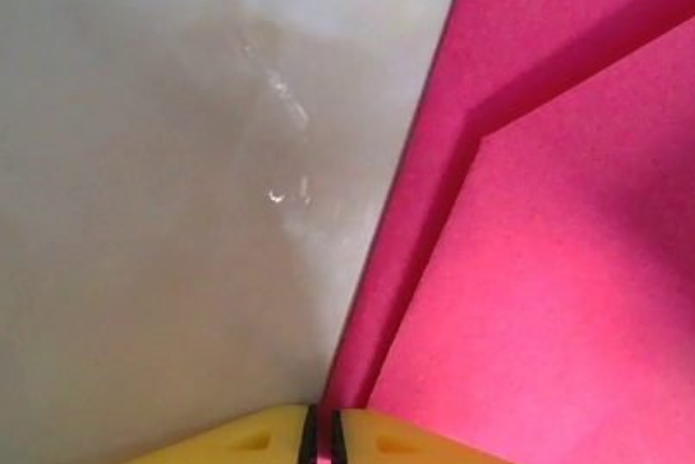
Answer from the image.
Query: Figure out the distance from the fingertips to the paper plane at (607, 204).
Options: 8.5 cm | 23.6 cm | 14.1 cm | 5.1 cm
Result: 5.1 cm
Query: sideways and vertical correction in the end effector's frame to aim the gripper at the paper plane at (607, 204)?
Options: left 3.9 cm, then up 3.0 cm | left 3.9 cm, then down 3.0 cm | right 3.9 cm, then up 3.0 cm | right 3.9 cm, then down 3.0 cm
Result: right 3.9 cm, then up 3.0 cm
